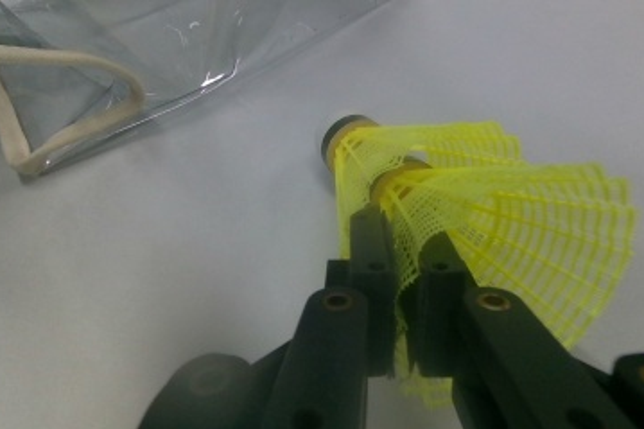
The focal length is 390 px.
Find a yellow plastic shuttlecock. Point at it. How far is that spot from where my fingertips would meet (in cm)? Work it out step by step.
Where the fingertips would meet: pixel (387, 237), depth ≈ 11.2 cm
Yellow plastic shuttlecock: pixel (535, 219), depth ≈ 12.2 cm
Ahead = object depth − fingertip depth = 12.2 − 11.2 = 1.0 cm
Right of the fingertips ≈ 4.7 cm
Down from the fingertips ≈ -0.5 cm
Straight-line distance = √(ahead² + right² + down²) = √(1.0² + 4.7² + (-0.5)²) = 4.8 cm
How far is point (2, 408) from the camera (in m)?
0.13
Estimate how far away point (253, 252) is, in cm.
15.4
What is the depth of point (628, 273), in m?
0.13
